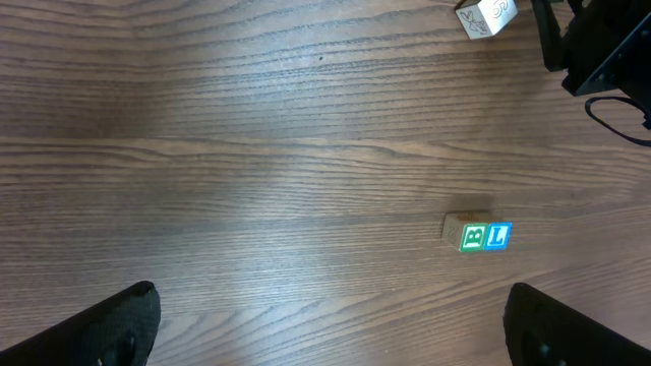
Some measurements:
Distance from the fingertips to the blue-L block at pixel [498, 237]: thirty centimetres.
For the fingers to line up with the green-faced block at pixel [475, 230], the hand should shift fifteen centimetres right.
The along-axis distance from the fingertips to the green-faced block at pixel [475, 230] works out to twenty centimetres.
